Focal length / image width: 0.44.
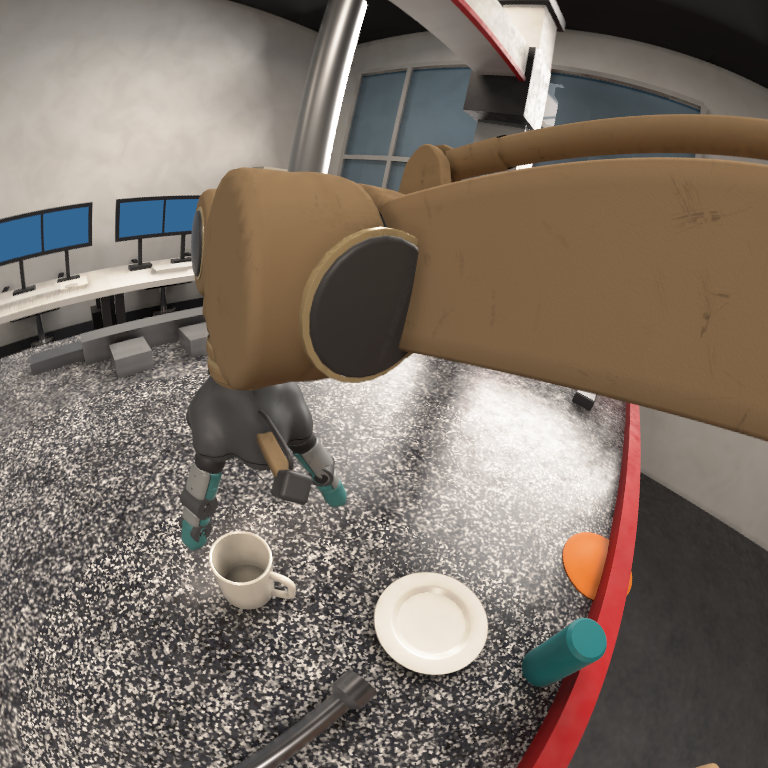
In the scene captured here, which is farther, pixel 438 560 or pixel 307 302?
pixel 438 560

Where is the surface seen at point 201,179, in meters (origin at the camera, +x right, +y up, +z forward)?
(-1.769, 1.982, 2.568)

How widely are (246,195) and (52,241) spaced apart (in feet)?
8.610

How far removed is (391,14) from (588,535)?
410.5cm

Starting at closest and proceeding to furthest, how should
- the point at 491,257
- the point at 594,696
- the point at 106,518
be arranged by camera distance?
the point at 491,257
the point at 594,696
the point at 106,518

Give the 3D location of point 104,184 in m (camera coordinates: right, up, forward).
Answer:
(-2.389, 1.706, 1.863)

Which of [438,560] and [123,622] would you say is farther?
[438,560]

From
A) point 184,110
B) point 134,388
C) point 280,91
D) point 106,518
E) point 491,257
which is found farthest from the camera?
point 280,91

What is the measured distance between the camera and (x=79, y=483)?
0.464m

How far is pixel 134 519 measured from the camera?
0.454m

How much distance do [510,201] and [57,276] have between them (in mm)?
3499

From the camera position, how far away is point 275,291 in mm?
86

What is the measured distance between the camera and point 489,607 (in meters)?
0.461

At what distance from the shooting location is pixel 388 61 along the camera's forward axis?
2.518m

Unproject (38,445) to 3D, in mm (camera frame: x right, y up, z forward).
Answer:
(-793, -141, 487)

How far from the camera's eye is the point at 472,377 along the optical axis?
1.219m

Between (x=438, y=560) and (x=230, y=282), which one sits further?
(x=438, y=560)

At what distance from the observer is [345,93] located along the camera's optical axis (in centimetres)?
297.6

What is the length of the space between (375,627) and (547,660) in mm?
249

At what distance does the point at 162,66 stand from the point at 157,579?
12.046 ft

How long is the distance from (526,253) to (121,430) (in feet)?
2.797

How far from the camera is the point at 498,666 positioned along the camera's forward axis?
366 millimetres

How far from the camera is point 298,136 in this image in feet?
2.490
